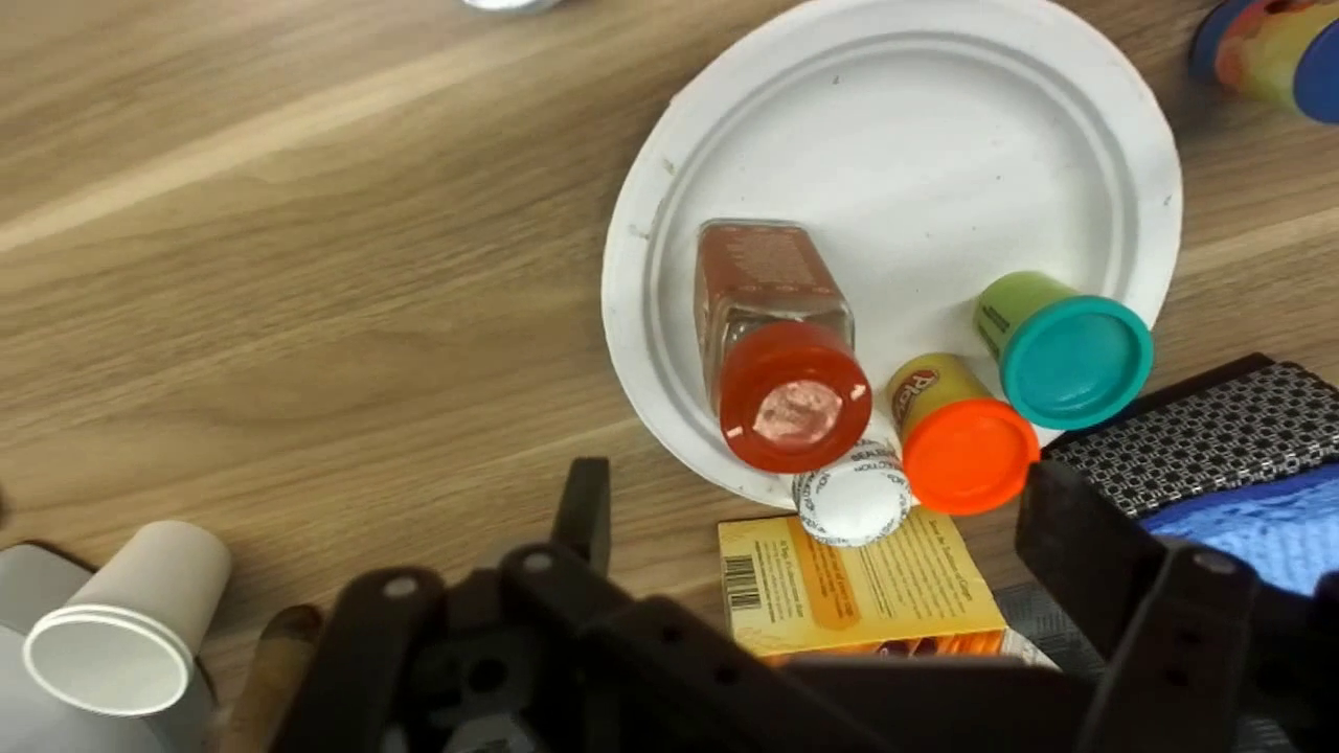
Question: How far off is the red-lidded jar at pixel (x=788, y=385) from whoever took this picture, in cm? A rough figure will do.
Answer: 21

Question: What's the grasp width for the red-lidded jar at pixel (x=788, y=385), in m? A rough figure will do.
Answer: 0.05

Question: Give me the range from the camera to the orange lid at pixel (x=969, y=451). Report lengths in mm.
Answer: 294

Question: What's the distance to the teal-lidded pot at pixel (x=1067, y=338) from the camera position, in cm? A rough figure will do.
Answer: 27

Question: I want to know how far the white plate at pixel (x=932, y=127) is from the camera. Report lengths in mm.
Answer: 281

